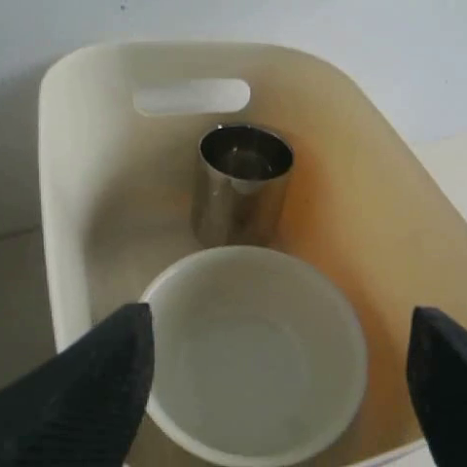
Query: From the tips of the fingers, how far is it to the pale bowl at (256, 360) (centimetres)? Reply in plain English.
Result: 16.5 cm in a straight line.
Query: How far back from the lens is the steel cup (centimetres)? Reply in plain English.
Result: Roughly 31.4 cm from the viewpoint.
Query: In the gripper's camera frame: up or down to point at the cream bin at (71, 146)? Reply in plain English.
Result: Head up to aim at the cream bin.
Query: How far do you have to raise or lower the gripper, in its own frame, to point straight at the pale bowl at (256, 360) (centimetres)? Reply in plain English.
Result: It's 10.5 cm down.
